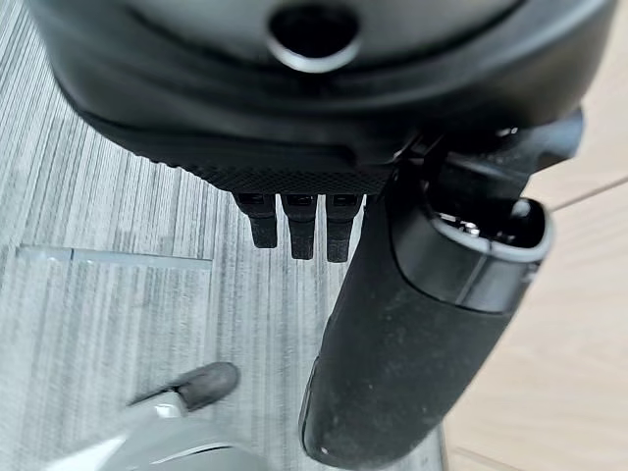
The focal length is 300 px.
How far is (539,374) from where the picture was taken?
18.66 inches

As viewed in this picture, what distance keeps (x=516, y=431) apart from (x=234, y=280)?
0.568 m

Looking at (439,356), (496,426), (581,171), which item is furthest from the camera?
(496,426)

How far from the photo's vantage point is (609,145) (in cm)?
40.0

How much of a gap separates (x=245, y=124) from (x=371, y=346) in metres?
0.051

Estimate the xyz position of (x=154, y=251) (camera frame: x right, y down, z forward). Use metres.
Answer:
(-0.333, 0.011, 0.568)

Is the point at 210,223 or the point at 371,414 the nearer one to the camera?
the point at 371,414

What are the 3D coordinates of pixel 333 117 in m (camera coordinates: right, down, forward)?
(0.000, -0.022, 0.051)

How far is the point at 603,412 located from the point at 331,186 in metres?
0.521

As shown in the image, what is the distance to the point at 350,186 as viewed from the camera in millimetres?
87

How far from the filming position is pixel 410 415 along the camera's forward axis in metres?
0.070

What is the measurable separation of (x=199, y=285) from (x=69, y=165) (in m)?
0.327

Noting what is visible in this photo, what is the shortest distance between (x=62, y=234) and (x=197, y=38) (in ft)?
2.170

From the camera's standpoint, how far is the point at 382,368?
65 millimetres

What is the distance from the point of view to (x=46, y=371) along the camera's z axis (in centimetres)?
47.1

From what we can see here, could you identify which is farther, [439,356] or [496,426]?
[496,426]

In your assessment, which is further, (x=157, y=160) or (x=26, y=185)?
(x=26, y=185)

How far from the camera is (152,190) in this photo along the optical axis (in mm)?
595

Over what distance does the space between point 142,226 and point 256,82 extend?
628mm

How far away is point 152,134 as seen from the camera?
2.24 inches

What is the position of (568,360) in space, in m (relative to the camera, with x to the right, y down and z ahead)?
(0.343, 0.166, 0.434)

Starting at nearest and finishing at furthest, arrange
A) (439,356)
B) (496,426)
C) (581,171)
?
(439,356) → (581,171) → (496,426)

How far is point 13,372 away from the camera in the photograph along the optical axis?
0.456 metres
